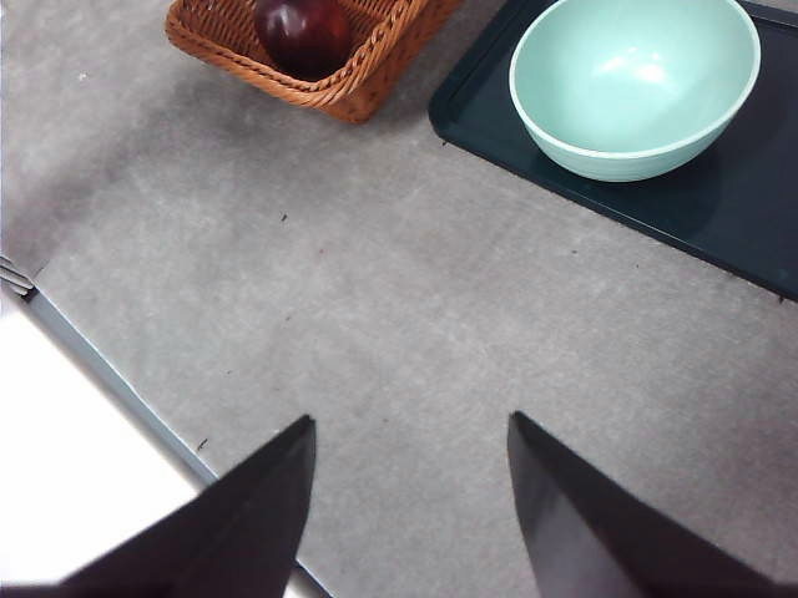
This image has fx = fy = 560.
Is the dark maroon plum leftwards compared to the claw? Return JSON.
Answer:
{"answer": true}
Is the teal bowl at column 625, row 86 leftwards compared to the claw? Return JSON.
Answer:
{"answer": false}
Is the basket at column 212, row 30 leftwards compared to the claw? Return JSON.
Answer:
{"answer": true}
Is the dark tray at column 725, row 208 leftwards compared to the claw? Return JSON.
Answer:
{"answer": false}
